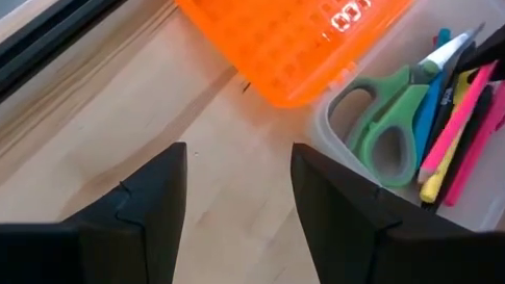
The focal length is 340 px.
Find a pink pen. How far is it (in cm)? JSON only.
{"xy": [459, 115], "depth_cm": 24.6}
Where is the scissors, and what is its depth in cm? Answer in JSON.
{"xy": [397, 91], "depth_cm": 24.7}
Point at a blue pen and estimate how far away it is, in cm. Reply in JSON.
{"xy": [423, 121], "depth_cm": 24.5}
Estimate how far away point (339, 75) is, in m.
0.225
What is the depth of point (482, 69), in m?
0.244
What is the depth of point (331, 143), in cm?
21.2
